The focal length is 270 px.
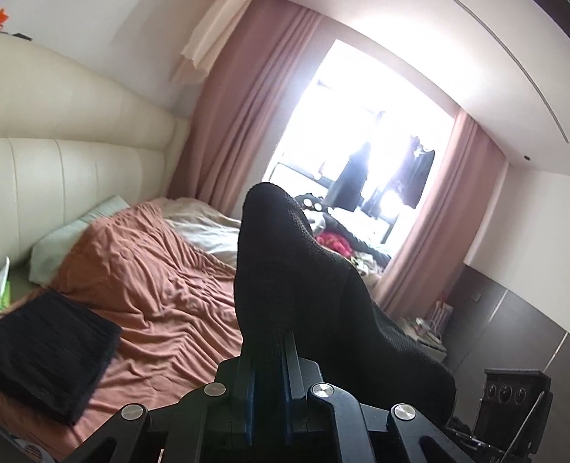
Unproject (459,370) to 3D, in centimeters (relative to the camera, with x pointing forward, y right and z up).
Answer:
(155.6, 140.0, -101.9)

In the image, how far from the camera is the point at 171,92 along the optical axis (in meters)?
1.411

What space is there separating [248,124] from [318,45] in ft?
2.817

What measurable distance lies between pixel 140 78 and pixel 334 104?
1898mm

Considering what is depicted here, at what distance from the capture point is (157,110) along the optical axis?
1235mm

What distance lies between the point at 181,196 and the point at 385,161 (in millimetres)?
1874

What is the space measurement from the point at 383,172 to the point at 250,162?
1316mm

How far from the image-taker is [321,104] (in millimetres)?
2393

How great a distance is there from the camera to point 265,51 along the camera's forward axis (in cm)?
155.8

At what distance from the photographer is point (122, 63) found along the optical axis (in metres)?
0.790

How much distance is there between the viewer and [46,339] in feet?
0.973

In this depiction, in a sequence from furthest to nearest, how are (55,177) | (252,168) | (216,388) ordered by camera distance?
(252,168) → (55,177) → (216,388)

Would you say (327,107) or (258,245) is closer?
(258,245)

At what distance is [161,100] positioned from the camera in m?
1.323

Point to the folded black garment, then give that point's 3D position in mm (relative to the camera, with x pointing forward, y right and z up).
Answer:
(45, 352), at (273, -398, -186)

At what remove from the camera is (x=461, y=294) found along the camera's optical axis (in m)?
1.948

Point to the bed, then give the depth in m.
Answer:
(159, 295), 0.738 m

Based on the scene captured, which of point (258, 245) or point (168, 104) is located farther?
point (168, 104)

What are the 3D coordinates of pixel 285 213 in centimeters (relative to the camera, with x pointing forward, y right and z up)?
(12.8, 0.0, 0.9)
